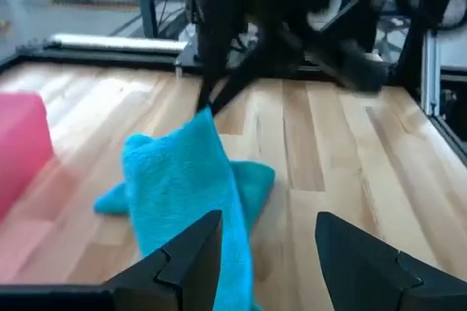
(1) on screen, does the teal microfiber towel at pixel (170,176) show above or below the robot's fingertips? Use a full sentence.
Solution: The teal microfiber towel at pixel (170,176) appears above the robot's fingertips in the shot.
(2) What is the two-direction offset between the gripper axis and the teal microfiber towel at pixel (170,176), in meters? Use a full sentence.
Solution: Aligning the claw with the teal microfiber towel at pixel (170,176) in gripper coordinates takes 0.064 m to the left and 0.020 m down.
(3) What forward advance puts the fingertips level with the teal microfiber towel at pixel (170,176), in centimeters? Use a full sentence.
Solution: Along where the gripper points, the separation between its tips and the teal microfiber towel at pixel (170,176) is 10.5 cm.
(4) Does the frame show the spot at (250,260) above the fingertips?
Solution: No.
